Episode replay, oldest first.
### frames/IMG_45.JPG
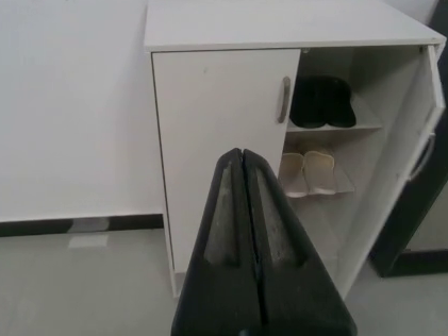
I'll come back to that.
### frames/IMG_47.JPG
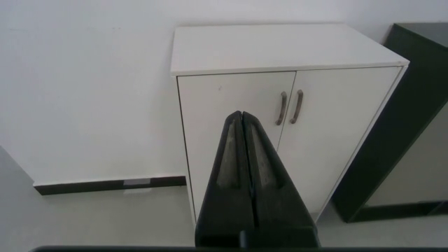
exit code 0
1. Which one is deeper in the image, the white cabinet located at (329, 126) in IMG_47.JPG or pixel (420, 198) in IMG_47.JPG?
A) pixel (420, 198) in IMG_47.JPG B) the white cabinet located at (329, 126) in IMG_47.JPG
A) pixel (420, 198) in IMG_47.JPG
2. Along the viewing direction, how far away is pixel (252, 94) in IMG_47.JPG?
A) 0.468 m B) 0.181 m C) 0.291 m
A) 0.468 m
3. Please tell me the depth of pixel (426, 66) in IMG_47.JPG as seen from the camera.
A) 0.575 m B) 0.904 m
A) 0.575 m
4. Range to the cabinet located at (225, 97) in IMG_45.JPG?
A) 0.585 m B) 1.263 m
A) 0.585 m
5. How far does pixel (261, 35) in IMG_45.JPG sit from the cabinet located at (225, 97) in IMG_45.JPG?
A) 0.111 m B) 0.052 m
A) 0.111 m
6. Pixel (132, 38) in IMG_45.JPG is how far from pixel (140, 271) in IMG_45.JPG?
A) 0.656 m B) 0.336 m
A) 0.656 m
